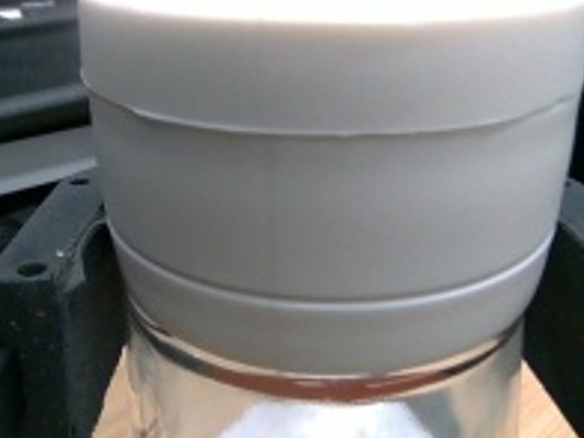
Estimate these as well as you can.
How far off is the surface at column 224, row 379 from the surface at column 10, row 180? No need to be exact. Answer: 187 centimetres
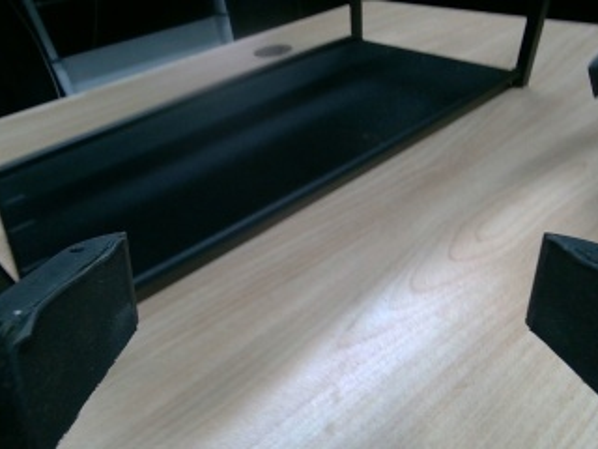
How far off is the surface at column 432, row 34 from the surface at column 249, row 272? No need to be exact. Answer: 52 centimetres
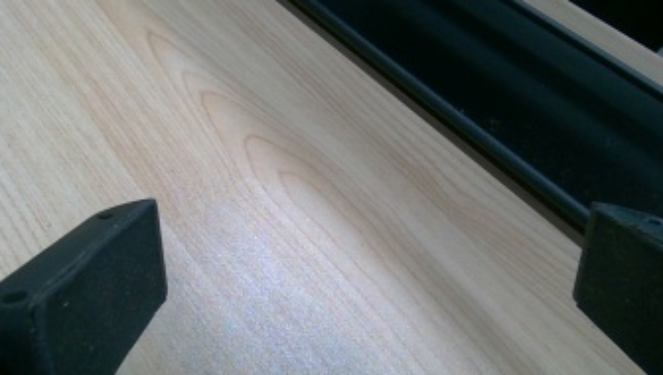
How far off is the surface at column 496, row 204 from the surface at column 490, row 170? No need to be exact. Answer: 3 centimetres
